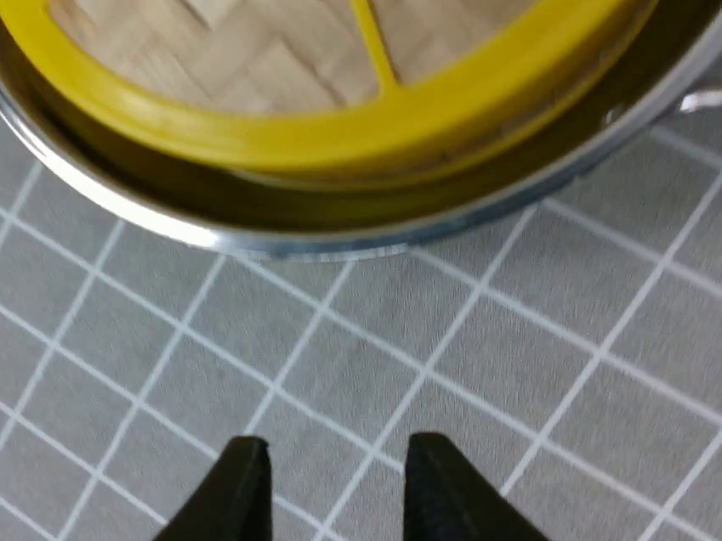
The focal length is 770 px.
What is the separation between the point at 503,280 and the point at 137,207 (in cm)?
13.2

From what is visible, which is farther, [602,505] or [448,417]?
[448,417]

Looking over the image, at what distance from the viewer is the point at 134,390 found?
31.6 cm

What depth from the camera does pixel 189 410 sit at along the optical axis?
0.313 meters

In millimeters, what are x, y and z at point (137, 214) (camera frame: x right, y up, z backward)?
(-69, 17, -233)

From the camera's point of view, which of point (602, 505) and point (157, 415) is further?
point (157, 415)

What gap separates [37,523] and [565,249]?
0.254 meters

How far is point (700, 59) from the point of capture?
20.5 cm

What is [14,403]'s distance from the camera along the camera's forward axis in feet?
1.080

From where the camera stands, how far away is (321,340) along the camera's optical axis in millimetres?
298

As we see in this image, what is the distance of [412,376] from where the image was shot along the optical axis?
11.53 inches

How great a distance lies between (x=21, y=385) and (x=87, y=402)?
0.033 metres

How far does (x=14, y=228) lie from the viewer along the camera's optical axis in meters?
0.319

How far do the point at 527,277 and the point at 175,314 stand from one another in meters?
0.138

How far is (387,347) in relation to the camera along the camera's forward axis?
294mm

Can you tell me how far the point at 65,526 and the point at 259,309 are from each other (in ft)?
0.451

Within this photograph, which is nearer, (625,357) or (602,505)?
(602,505)

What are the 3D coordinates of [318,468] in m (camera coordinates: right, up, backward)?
(-0.017, -0.079, -0.304)

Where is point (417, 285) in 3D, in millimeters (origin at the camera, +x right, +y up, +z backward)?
(21, -6, -289)

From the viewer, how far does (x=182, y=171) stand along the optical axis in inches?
9.53

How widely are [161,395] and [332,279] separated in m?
0.089
